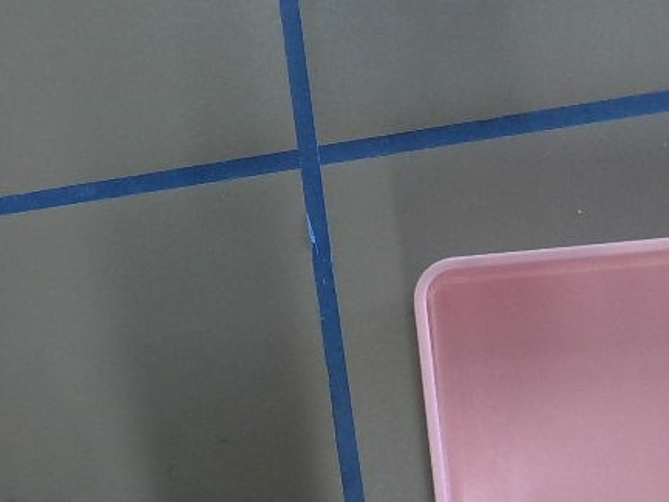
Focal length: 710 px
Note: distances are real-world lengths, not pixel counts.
- Euclidean distance the spot at 461,204 to the spot at 499,138: 4 cm
- the spot at 308,366 depth value: 37 cm
- the spot at 578,266 z distance from camera: 35 cm
- spatial distance the spot at 108,388 to the spot at 254,278: 10 cm
- the spot at 254,278 range from camera: 37 cm
- the spot at 108,388 depth value: 37 cm
- distance between the spot at 23,40 and the spot at 578,266: 31 cm
- the spot at 23,40 observed depth: 38 cm
